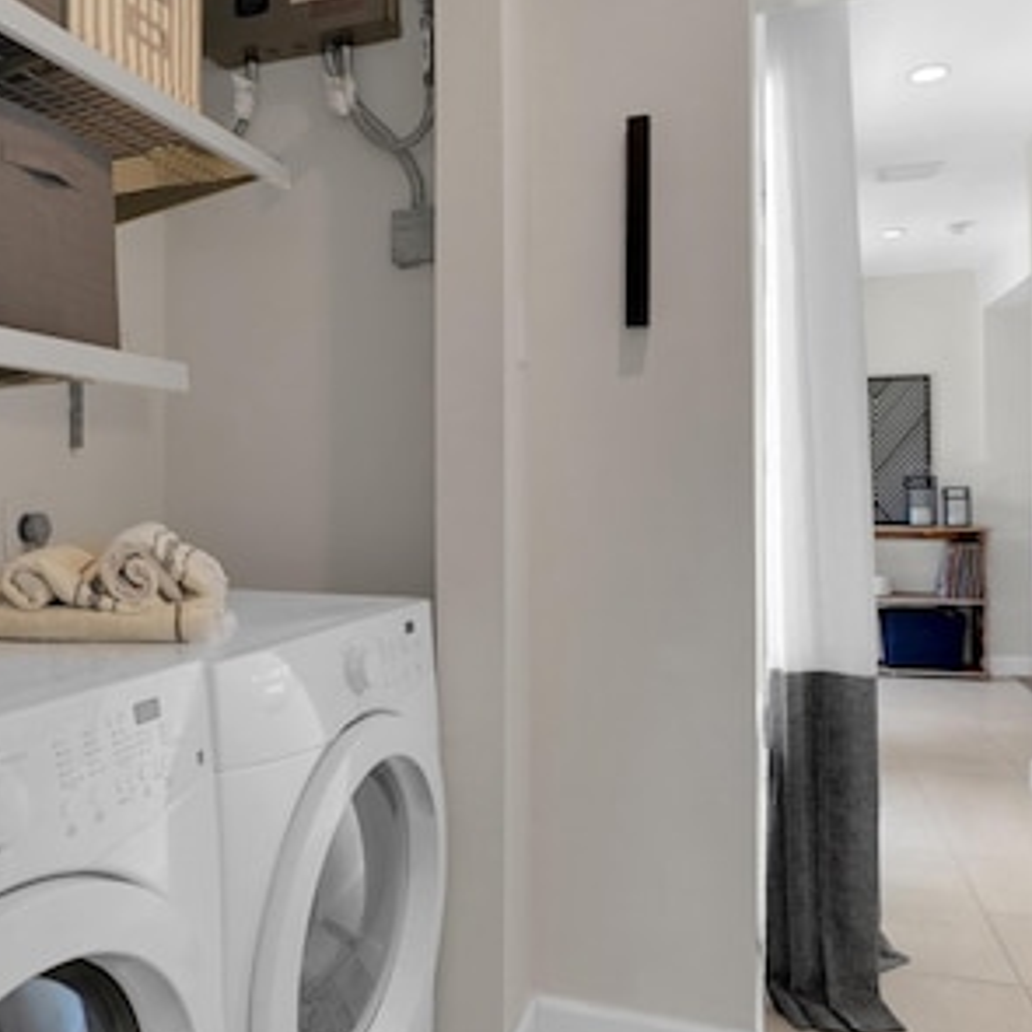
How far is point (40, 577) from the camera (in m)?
1.29
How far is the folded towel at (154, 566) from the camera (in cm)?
129.5
